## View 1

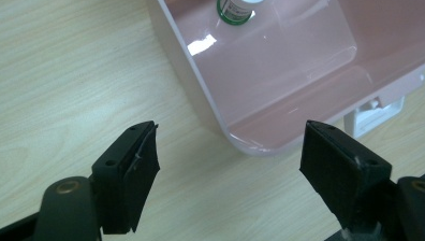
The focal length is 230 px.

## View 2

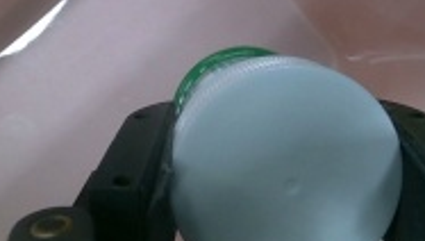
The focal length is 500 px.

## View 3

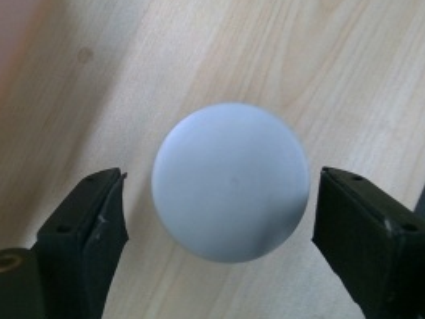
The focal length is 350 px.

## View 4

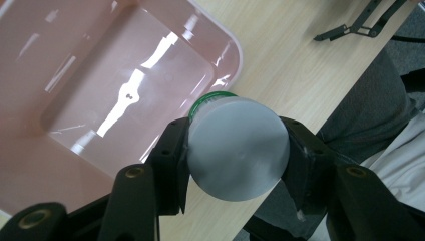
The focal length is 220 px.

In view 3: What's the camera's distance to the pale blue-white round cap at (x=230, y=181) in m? Relative to the camera, the pale blue-white round cap at (x=230, y=181) sits at a depth of 0.090 m.
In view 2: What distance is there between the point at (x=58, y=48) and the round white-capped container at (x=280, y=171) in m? Straight-line distance, the point at (x=58, y=48) to the round white-capped container at (x=280, y=171): 0.195 m.
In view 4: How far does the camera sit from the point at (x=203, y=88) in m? The distance from the camera to the point at (x=203, y=88) is 0.297 m.
